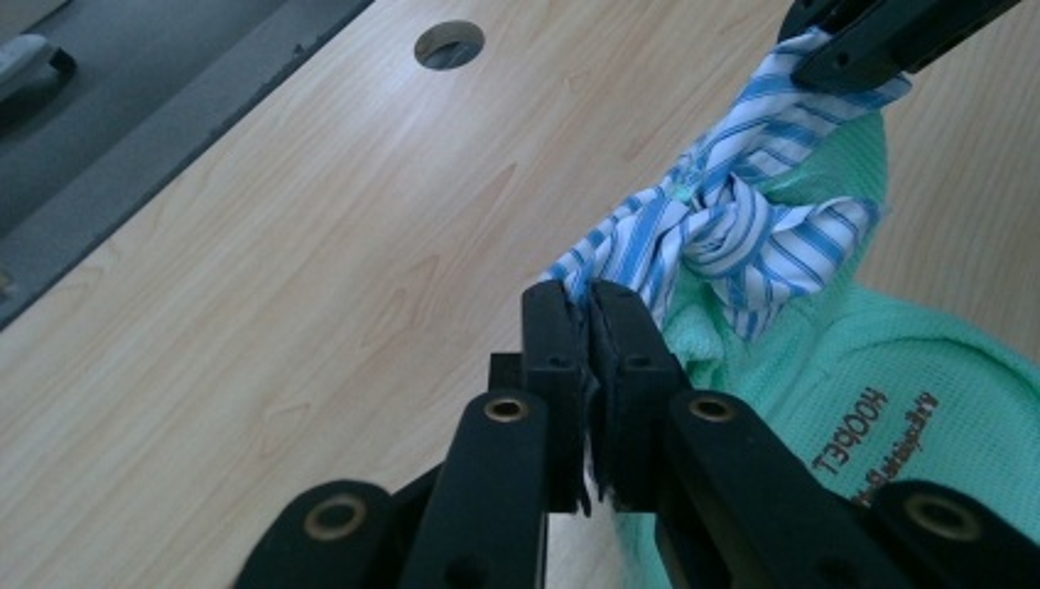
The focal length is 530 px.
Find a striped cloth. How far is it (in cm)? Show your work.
Pixel: (766, 251)
Edges: (692, 145), (825, 283)
Size in pixels = √((825 - 692)² + (283 - 145)²) = 192 px
True size ≈ 4.6 cm
Depth = focal length · true size / size in pixels = 530 · 4.6 / 192 = 12.7 cm
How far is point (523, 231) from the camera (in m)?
0.286
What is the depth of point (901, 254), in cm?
25.2
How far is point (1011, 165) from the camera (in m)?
0.264
